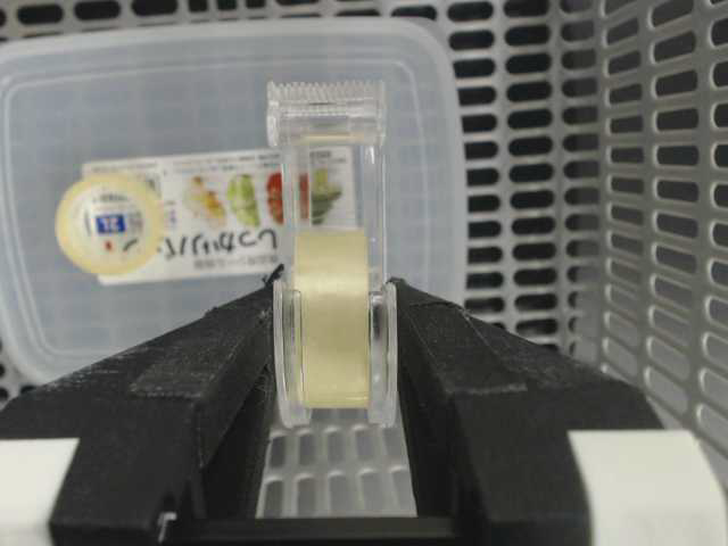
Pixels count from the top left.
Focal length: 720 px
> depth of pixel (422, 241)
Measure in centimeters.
approx. 32.5 cm
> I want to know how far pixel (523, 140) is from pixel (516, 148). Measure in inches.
approx. 0.2 in
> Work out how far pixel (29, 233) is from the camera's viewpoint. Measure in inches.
approx. 12.5 in
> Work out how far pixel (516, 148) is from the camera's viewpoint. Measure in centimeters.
approx. 40.5 cm
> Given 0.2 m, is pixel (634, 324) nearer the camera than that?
no
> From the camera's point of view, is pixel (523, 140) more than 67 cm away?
no
